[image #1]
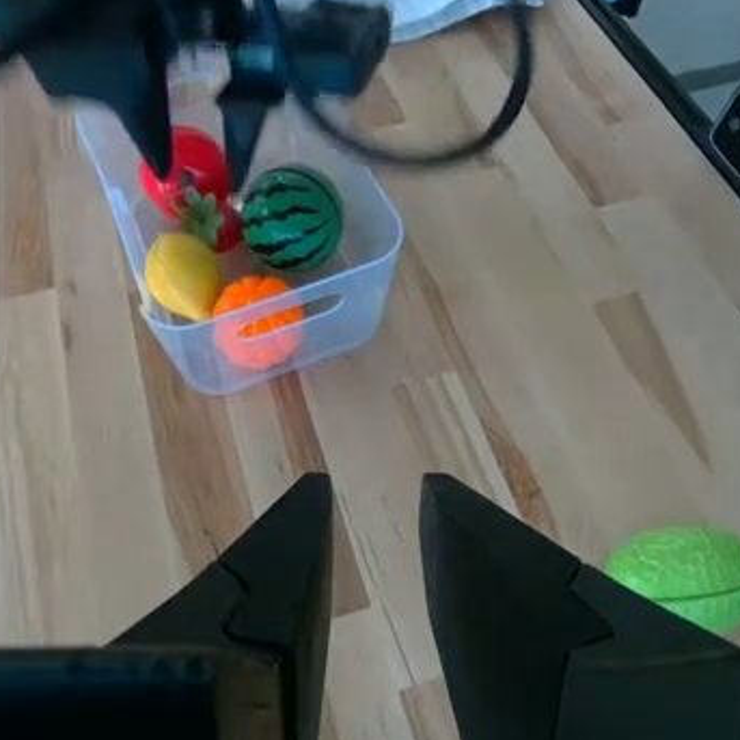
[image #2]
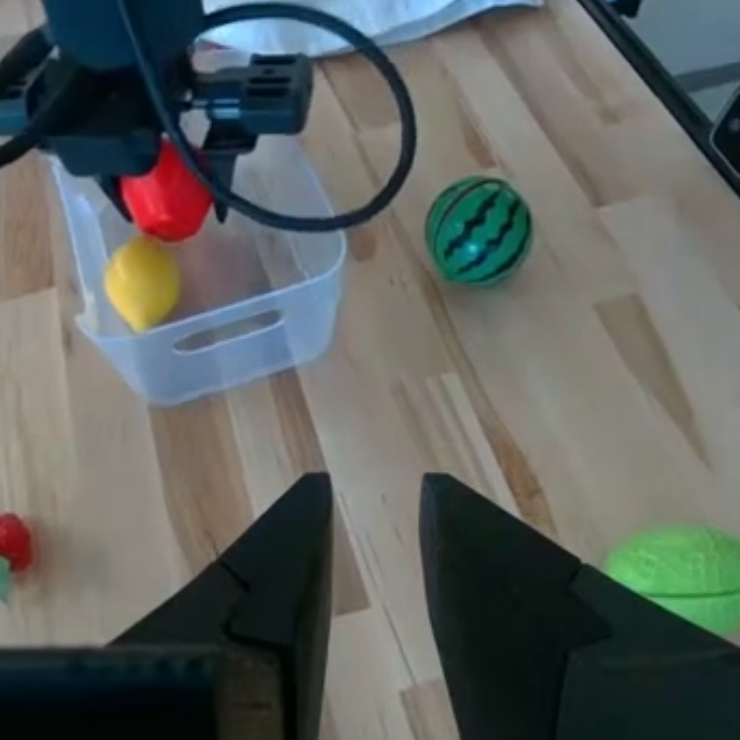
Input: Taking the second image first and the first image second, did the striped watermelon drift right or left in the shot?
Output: Left
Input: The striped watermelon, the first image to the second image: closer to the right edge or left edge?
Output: Right edge
